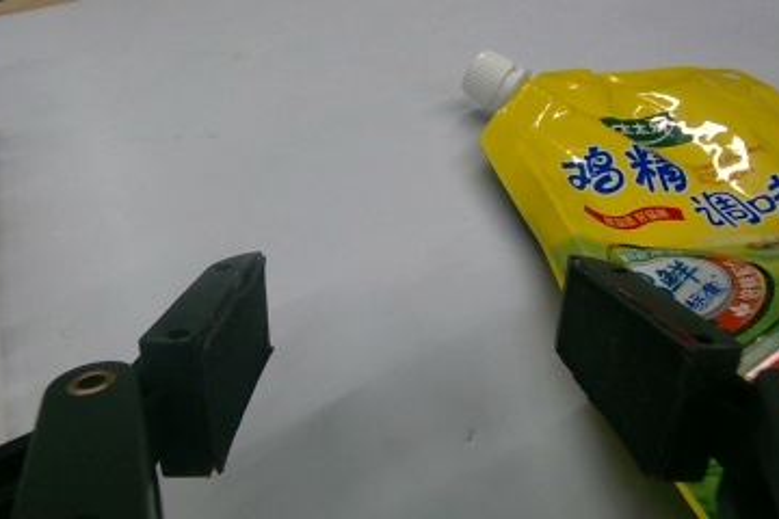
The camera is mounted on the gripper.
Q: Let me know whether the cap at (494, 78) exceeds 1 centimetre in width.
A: yes
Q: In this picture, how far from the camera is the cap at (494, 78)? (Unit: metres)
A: I'd say 0.186 metres.
